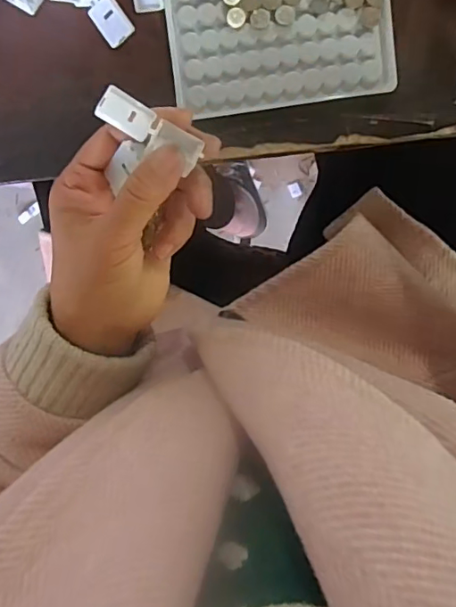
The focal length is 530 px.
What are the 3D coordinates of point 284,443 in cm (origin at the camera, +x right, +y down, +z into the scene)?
(2.1, 5.4, 22.3)

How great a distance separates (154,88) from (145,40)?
0.031 meters

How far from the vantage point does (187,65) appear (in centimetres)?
30.8

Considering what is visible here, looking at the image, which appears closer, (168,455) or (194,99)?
(168,455)

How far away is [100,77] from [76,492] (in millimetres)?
240

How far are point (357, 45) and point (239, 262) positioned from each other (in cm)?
31.5

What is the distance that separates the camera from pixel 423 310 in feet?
1.280

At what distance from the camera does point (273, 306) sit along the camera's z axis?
1.316 ft

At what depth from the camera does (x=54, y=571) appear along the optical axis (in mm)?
219

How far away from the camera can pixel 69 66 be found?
314 millimetres

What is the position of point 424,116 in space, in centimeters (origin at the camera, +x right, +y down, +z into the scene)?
(11.9, -11.5, 32.3)

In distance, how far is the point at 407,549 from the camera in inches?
7.35

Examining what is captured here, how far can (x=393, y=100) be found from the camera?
12.59 inches

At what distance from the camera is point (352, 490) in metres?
0.202

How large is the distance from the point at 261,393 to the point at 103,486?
8.0 centimetres

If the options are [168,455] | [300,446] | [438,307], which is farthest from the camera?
[438,307]

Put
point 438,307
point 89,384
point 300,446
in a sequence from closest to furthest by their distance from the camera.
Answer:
point 300,446 < point 89,384 < point 438,307

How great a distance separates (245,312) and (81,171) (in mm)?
180

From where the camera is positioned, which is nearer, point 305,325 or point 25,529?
point 25,529

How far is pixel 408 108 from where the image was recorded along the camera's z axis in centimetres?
32.2

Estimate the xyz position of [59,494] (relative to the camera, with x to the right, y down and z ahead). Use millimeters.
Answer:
(-75, 83, 243)

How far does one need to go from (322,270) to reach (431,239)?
4.36 inches
